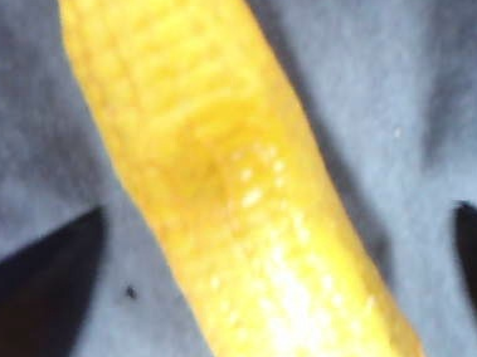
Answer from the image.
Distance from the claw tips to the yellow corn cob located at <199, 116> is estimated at 0.04 m.
